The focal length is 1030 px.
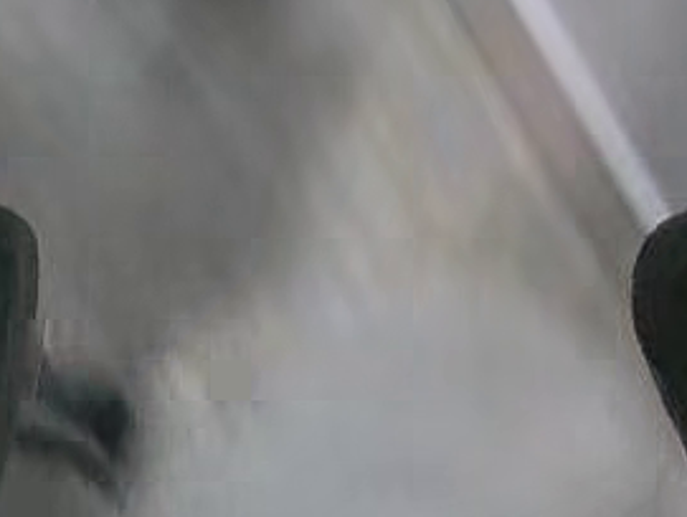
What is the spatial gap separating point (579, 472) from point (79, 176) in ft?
1.174

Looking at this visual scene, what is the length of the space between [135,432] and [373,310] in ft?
0.526

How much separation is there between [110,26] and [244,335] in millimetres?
202

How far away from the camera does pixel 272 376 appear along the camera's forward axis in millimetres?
626

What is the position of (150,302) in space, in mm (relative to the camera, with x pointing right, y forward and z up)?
(-116, 609, -26)

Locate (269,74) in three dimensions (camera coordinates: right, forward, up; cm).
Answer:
(-4.5, 61.5, 11.1)

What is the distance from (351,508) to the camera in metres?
0.640

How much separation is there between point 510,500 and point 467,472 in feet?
0.108

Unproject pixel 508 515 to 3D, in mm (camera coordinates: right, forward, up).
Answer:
(99, 659, -158)

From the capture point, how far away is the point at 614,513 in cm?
67.1

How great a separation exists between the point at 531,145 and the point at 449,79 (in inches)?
2.57

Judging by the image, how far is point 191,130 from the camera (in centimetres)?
60.8

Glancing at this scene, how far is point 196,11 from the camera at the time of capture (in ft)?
1.983

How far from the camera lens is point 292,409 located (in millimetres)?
629

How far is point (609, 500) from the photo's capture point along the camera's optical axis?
2.199 ft

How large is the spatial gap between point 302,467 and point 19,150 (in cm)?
25.5

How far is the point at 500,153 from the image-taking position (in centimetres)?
64.3

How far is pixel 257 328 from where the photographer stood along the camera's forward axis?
0.622 metres
